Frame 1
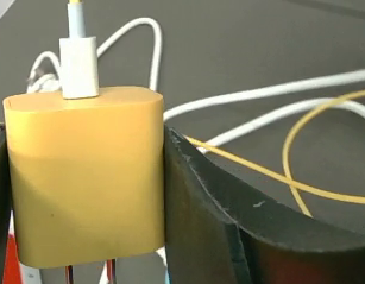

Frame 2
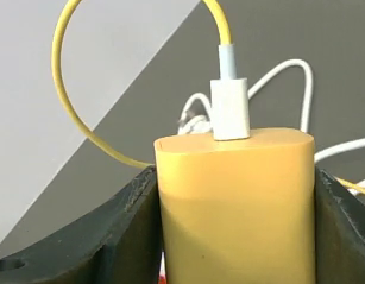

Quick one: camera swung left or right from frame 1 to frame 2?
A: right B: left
B
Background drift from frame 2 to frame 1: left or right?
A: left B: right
A
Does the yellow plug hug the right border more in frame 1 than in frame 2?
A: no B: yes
A
